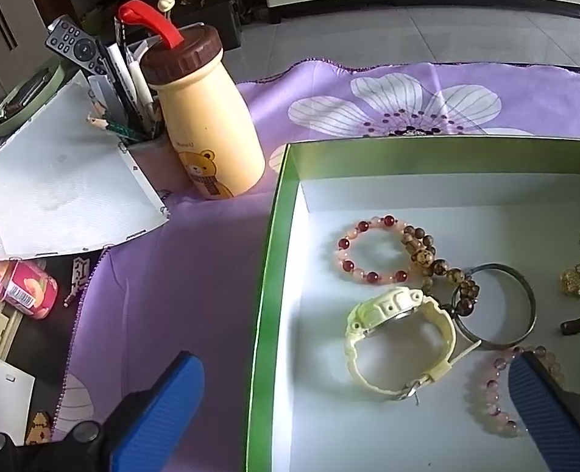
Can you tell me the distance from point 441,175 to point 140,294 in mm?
246

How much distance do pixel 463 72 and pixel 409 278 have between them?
11.14 inches

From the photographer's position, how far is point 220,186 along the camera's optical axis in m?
0.31

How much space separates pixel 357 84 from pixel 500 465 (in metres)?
0.38

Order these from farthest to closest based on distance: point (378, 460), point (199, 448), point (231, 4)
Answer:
point (231, 4)
point (199, 448)
point (378, 460)

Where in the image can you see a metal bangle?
(498,311)

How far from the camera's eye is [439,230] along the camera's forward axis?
0.26 meters

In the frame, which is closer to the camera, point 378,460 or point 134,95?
point 378,460

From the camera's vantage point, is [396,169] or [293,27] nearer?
[396,169]

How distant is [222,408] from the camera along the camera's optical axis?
8.63 inches

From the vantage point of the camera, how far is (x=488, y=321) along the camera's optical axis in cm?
21.0

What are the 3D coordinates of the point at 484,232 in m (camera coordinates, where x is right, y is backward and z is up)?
(0.140, -0.246, 0.004)

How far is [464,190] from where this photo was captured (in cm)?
24.8

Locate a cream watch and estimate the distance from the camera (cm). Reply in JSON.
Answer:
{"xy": [397, 341], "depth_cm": 21.8}

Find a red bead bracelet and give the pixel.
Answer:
(372, 250)

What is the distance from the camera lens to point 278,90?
39.7 centimetres

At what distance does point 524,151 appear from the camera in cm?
21.0

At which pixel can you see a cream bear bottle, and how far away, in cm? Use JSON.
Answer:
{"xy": [202, 122], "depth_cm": 26.6}

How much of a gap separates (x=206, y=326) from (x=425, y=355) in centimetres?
14.9

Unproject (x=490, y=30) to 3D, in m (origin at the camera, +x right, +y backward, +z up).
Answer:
(0.815, -1.258, 0.901)

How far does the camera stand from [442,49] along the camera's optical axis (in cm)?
120.8

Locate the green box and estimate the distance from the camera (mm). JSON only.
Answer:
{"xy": [268, 288], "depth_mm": 189}
